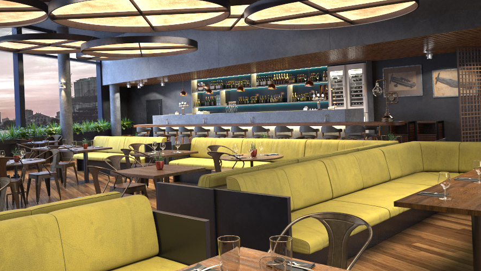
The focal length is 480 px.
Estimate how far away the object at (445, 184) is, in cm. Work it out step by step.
Edge pixels: (445, 171), (444, 199)
Physical span ≈ 21.7 cm
Apparent span = √((445 − 444)² + (199 − 171)²) = 28 px
Depth = focal length × physical span / apparent span = 480 × 21.7 / 28 = 372.0 cm
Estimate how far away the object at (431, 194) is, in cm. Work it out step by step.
Edge pixels: (417, 192), (445, 195)
Physical span ≈ 22.5 cm
Apparent span = √((445 − 417)² + (195 − 192)²) = 28 px
Depth = focal length × physical span / apparent span = 480 × 22.5 / 28 = 385.7 cm
